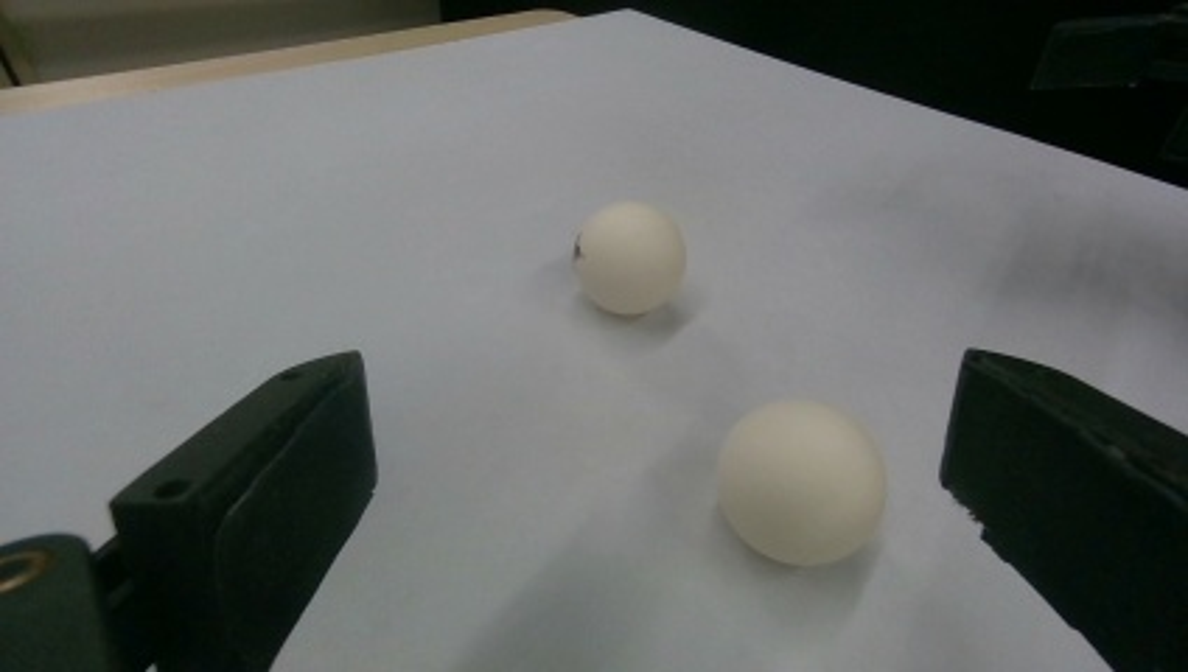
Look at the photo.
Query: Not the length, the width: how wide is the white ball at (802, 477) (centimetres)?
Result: 3.8 centimetres
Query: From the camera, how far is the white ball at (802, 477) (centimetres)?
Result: 13.7 centimetres
